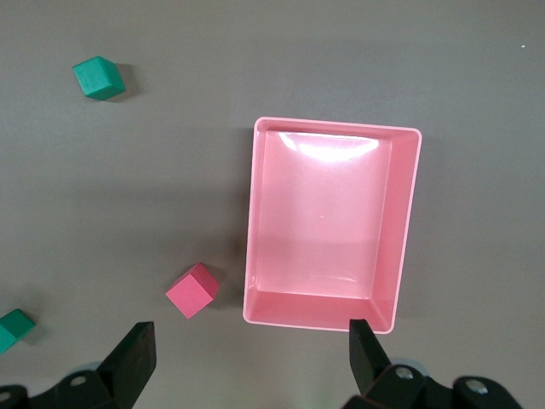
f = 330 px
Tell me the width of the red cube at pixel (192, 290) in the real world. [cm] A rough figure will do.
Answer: Approx. 9 centimeters.
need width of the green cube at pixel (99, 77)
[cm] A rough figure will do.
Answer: Approx. 6 centimeters.
